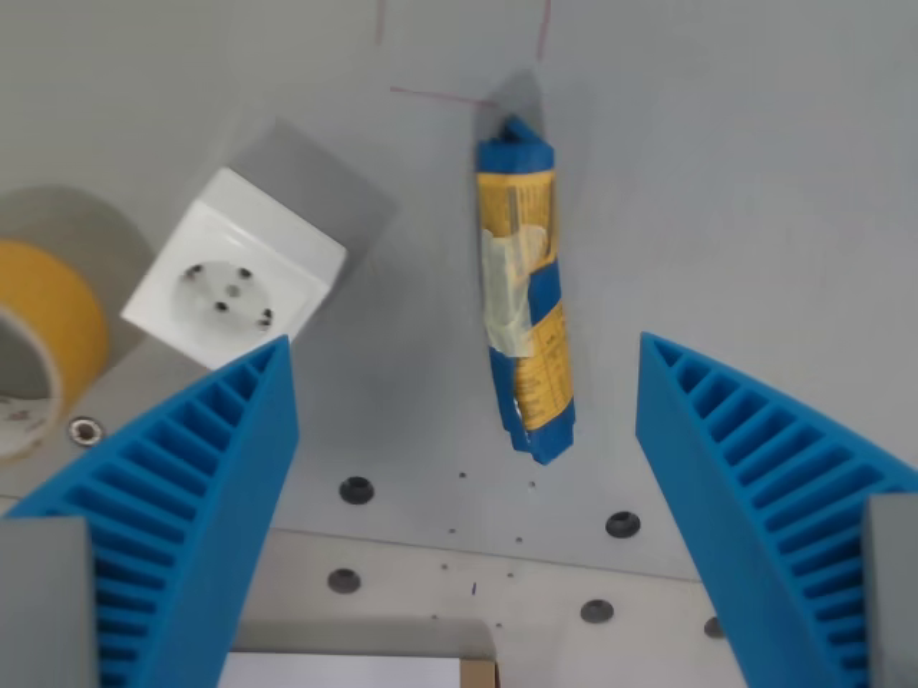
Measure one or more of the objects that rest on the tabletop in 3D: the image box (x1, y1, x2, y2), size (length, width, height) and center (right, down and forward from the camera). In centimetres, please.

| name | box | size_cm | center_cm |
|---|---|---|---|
| white power socket | [122, 168, 347, 368] | [6.3, 6.2, 5.1] | [-9.2, -2.9, 36.8] |
| blue and yellow package | [478, 118, 575, 464] | [14.7, 3.5, 3.7] | [2.9, -2.0, 37.9] |

